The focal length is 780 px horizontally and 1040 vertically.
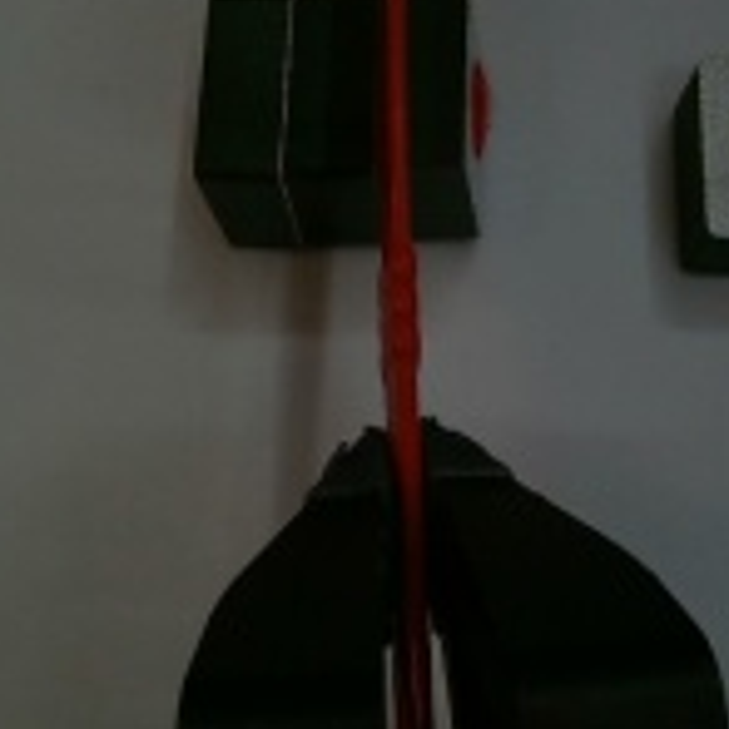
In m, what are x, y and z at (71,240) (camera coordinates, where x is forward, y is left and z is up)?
(0.196, 0.074, 0.023)

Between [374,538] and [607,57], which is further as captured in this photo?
[607,57]

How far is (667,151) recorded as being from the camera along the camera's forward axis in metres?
0.193

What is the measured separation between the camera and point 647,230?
191 mm

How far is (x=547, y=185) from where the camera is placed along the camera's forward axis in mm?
193

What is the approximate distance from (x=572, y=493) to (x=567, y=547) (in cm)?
9.6

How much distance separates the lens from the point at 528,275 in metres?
0.190

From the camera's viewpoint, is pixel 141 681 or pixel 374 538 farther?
pixel 141 681

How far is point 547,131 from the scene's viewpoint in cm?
19.6

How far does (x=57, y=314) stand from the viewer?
0.633 feet

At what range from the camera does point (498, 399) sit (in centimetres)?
18.6

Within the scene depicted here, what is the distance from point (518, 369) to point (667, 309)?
0.038m

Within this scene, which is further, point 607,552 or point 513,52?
point 513,52

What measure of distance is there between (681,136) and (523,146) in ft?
0.127

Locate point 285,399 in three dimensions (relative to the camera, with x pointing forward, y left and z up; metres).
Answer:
(0.188, 0.019, -0.006)

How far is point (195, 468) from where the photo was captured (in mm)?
186

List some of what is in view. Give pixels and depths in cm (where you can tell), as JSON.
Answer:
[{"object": "roll", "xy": [334, 121], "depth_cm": 16.7}, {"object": "blade", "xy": [399, 81]}]

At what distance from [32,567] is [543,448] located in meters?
0.123
